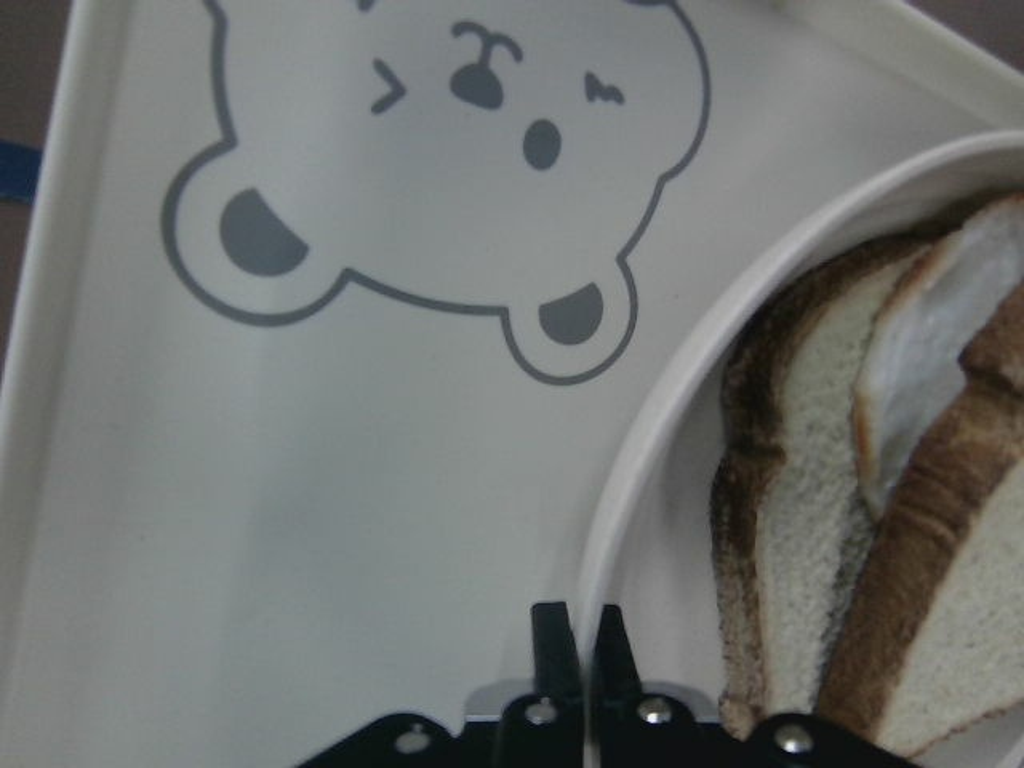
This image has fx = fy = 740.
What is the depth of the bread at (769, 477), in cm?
16.3
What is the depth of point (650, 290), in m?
0.182
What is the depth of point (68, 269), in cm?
13.0
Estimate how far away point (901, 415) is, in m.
0.160
